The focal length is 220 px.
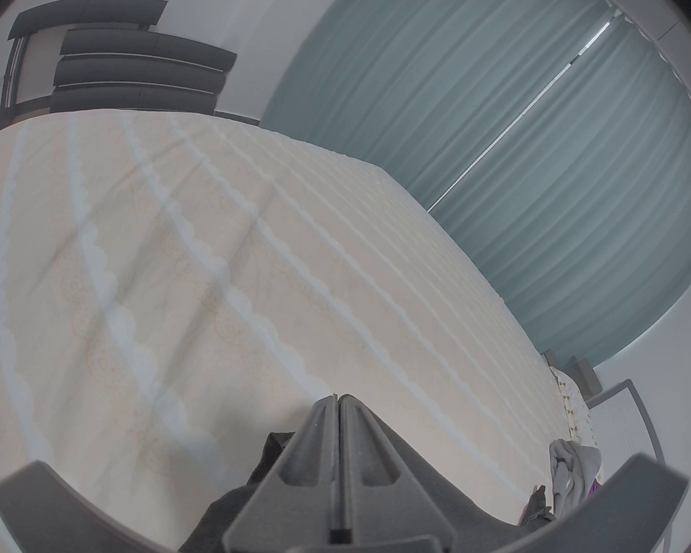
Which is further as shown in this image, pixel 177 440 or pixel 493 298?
pixel 493 298

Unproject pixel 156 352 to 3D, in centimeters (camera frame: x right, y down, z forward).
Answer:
(-10.5, 4.1, 9.2)

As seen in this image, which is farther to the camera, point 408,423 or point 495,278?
point 495,278

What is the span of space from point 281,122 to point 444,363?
2105 millimetres

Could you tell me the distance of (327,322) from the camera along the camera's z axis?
186 mm

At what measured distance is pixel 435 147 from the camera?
45.60 inches

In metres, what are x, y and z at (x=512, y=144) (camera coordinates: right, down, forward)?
(0.939, -0.757, 0.940)

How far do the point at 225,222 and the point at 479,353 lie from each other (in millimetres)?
440

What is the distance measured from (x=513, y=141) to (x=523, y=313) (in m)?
1.049

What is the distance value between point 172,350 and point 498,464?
0.377m

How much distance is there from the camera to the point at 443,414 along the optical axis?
19.5 cm

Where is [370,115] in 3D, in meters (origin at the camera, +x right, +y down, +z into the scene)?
(0.168, -1.082, 1.274)

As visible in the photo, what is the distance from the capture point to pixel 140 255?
0.117 m

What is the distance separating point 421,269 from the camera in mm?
418

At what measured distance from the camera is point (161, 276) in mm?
120

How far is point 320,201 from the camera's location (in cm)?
33.8

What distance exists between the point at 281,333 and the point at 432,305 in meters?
0.267

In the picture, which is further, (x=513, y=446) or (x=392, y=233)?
(x=392, y=233)

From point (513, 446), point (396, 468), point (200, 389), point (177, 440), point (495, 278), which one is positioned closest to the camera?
point (396, 468)

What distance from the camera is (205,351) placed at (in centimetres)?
11.1

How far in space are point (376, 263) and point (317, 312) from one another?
0.498ft

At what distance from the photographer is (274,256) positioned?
0.199 meters

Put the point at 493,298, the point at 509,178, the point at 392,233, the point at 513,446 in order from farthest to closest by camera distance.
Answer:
the point at 509,178 → the point at 493,298 → the point at 392,233 → the point at 513,446
